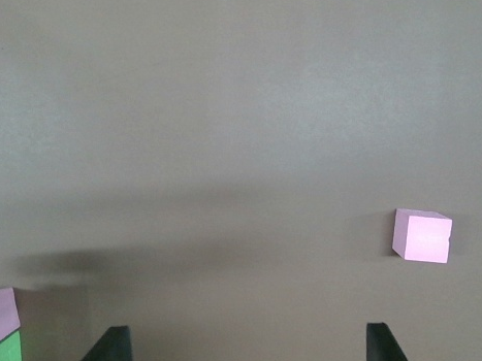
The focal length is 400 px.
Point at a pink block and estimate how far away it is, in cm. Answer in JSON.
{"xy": [422, 233], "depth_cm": 54.6}
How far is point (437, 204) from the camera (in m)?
0.598
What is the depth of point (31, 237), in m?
0.598
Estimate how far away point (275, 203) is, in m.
0.595
